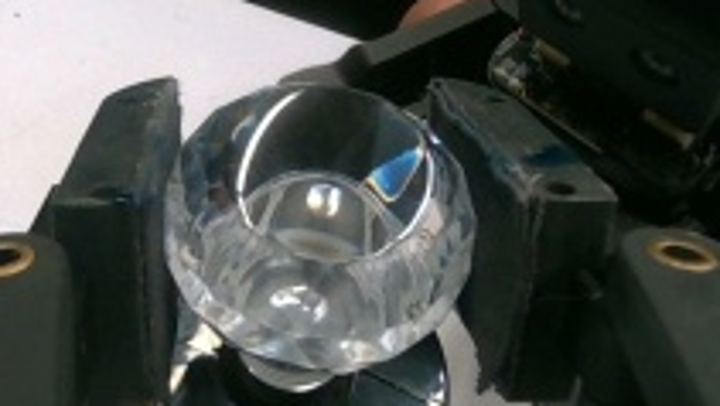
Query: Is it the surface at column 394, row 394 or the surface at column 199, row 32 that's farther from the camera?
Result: The surface at column 199, row 32.
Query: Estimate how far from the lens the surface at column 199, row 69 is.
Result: 16.6 inches.
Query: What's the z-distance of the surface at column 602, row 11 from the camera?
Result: 5.0 inches.
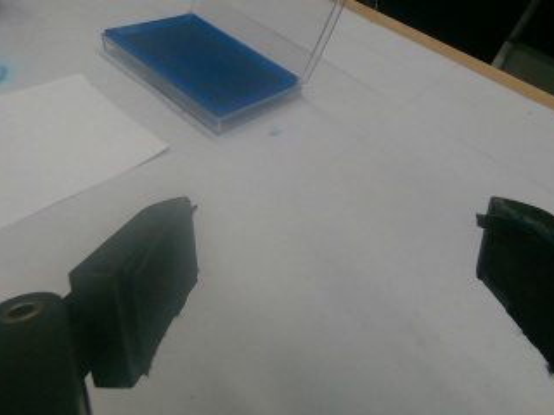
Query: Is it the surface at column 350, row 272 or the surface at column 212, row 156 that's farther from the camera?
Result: The surface at column 212, row 156.
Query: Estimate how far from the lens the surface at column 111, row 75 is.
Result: 11.4 inches.
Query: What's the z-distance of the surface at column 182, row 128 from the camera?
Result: 10.2 inches.
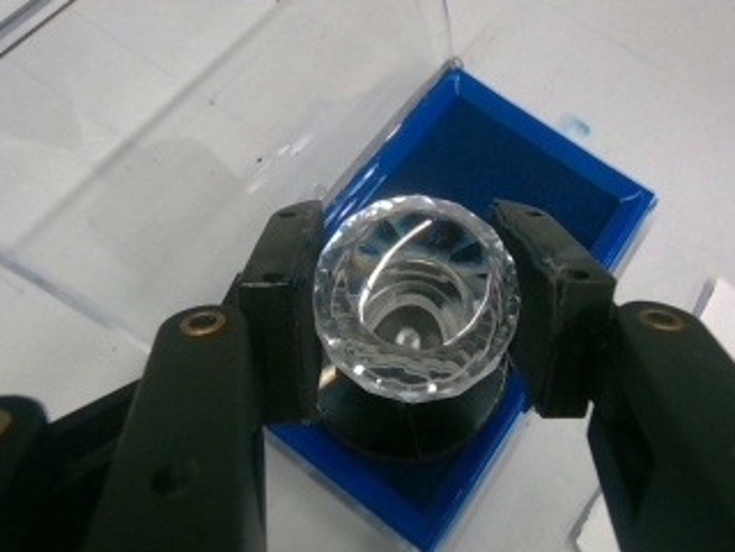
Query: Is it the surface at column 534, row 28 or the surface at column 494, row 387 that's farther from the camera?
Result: The surface at column 534, row 28.
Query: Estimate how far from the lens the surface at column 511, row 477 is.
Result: 5.9 inches.
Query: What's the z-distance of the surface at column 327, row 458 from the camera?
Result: 5.3 inches.
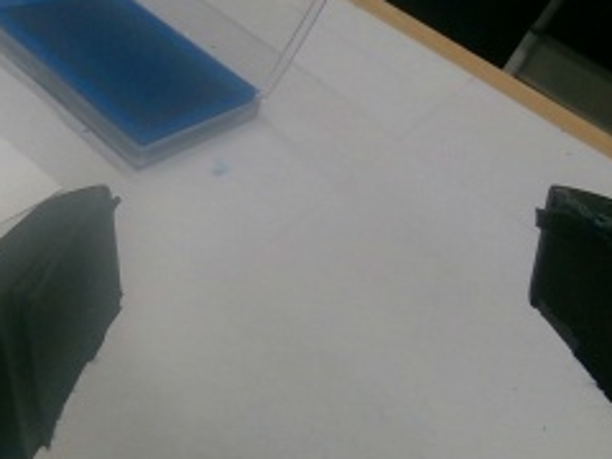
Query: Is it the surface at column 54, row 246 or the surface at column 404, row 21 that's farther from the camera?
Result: The surface at column 404, row 21.
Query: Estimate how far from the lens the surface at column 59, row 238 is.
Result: 2.9 inches.
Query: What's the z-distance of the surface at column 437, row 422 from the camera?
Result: 8.4 inches.
